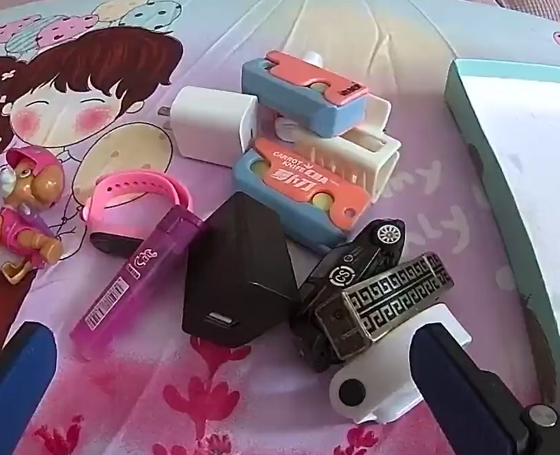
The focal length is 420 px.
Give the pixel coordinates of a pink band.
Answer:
(134,201)

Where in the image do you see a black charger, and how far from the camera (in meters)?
(238, 283), 0.145 meters

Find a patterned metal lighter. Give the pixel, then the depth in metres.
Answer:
[383, 304], 0.141 metres

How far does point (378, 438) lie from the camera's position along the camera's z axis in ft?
0.494

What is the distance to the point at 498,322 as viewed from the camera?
17.8 cm

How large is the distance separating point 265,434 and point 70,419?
83mm

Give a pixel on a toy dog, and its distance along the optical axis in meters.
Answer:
(21,222), 0.187 meters

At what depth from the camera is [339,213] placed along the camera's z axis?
0.636 feet

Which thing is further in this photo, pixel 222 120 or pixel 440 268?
pixel 222 120

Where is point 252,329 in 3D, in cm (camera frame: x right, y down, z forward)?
(-1.1, 4.1, 16.4)

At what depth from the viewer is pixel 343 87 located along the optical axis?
206 mm

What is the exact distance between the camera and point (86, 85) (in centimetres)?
27.1

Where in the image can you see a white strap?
(376, 386)

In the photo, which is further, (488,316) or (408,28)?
(408,28)

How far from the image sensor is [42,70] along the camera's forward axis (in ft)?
0.935

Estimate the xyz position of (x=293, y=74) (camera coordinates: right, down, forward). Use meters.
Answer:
(0.008, -0.082, 0.216)

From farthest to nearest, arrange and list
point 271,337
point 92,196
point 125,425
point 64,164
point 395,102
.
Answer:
point 395,102
point 64,164
point 92,196
point 271,337
point 125,425

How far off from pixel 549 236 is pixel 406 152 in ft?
0.324

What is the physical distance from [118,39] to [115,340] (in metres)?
0.256

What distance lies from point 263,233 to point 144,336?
0.070 m

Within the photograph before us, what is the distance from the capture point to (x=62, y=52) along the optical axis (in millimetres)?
300

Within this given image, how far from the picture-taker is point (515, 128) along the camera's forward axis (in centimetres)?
24.5

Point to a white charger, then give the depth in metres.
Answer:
(209,123), 0.209 metres
